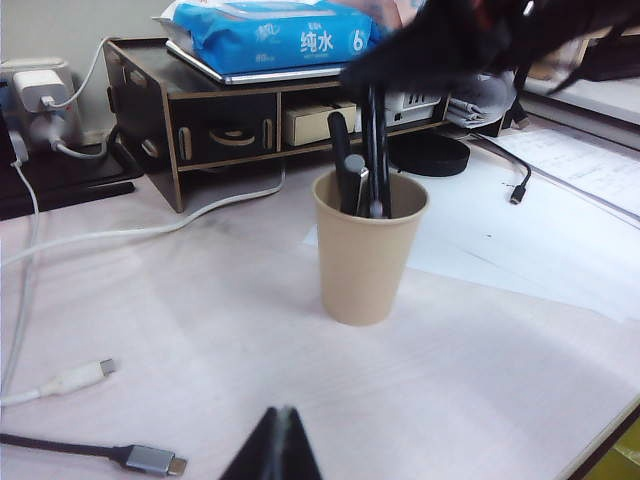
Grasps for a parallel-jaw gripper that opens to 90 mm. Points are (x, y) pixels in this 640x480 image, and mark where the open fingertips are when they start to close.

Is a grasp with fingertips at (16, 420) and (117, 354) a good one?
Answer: No

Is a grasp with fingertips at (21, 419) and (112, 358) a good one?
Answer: No

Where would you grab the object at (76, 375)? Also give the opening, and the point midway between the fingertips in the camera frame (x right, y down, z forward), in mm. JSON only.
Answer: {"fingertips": [[64, 367], [76, 407]], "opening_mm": 33, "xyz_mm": [-146, 82, 257]}

